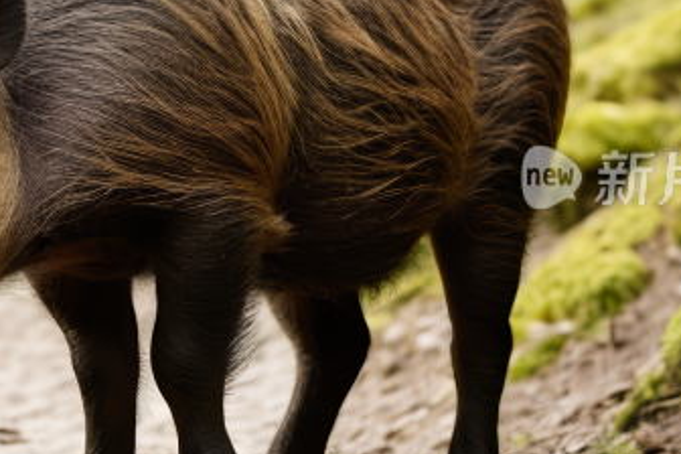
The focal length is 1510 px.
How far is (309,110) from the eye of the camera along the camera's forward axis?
198 inches

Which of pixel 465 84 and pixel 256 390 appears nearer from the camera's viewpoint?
pixel 465 84

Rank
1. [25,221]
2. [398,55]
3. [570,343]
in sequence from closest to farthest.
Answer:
[25,221], [398,55], [570,343]

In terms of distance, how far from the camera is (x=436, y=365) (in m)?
7.06

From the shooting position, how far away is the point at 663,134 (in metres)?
7.73

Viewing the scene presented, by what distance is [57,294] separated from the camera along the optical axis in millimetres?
5085

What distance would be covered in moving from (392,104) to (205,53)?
86 centimetres

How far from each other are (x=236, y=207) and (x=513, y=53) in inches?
61.5

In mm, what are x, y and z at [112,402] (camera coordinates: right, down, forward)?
(-766, 591, 5053)

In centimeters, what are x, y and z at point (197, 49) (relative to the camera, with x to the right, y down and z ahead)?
(-44, -54, 461)

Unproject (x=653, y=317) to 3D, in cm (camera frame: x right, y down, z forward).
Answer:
(130, 38, 656)

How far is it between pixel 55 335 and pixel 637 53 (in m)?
3.55

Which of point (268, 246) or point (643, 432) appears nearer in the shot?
point (268, 246)

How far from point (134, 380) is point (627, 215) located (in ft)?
9.63

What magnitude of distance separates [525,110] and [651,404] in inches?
47.6

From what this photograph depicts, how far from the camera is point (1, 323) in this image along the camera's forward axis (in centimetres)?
866

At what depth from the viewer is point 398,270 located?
5.57m

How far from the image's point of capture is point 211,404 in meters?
4.71

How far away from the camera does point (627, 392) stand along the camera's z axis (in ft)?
20.1

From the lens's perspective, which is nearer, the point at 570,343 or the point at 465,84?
the point at 465,84

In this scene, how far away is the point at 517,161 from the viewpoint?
18.7 feet

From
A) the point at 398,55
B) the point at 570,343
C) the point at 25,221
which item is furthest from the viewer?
the point at 570,343

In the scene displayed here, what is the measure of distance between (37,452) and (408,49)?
2.42m
